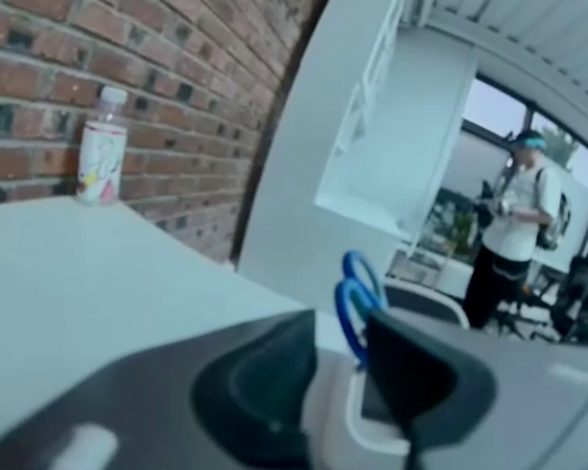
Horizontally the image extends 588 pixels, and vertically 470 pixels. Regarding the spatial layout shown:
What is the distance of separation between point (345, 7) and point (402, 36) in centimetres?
161.1

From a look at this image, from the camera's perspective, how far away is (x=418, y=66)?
4.781ft

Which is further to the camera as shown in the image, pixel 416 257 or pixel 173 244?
pixel 416 257

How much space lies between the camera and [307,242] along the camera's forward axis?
2.772 ft

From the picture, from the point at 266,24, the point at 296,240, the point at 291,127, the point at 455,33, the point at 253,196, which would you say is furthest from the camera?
the point at 455,33

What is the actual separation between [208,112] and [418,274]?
217.7cm

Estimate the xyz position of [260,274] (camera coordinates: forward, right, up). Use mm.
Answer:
(959, -147, -174)

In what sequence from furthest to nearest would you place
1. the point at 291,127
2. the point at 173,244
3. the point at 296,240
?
the point at 296,240 > the point at 291,127 > the point at 173,244

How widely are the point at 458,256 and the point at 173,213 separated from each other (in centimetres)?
273.4

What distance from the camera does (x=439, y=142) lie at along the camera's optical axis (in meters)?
1.602

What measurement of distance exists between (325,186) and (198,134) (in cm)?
56.9

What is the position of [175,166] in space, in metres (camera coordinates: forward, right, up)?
(0.531, -0.317, 0.169)

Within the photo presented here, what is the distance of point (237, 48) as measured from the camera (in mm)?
483

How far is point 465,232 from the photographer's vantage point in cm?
199.1

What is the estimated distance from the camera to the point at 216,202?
764mm

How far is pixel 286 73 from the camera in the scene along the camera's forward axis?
2.431 feet

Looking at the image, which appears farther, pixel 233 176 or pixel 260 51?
pixel 233 176

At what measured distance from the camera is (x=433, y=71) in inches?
56.10

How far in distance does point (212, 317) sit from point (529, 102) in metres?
3.436

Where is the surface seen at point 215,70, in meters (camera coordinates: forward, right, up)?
(0.468, -0.228, 0.419)

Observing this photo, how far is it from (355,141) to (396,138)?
0.438 metres

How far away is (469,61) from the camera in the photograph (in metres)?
1.265

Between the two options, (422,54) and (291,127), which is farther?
(422,54)
